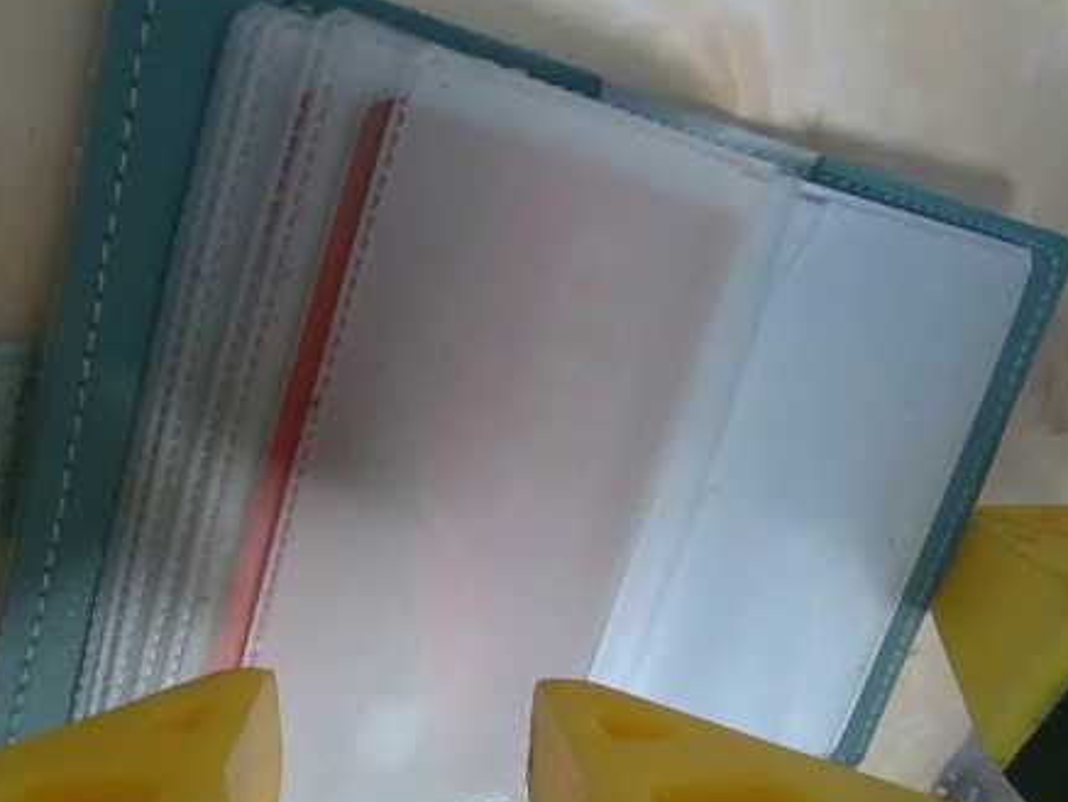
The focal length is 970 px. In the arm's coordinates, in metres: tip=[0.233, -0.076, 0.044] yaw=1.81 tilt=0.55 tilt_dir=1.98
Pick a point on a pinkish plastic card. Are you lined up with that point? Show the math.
Pinkish plastic card: pixel (536, 314)
Spot straight below the gripper: (311, 610)
Error right in the image ≈ 0.028 m
Error up in the image ≈ 0.031 m
Image right, in the arm's axes = (cos(yaw), sin(yaw)) = (cos(1.81), sin(1.81)) = (-0.237, 0.972)
Image up, in the arm's axes = (-sin(yaw), cos(yaw)) = (-0.972, -0.237)
Move = error right * image right + error up * image up = 0.028 * (-0.237, 0.972) + 0.031 * (-0.972, -0.237) = (-0.037, 0.020) m
New position = tip + move = (0.233, -0.076) + (-0.037, 0.020) = (0.196, -0.056) m
Distance to move = sqrt((-0.037)^2 + 0.020^2) = 0.042 m
Lined up (within 0.02 m)? 0.042 >= 0.02, so no
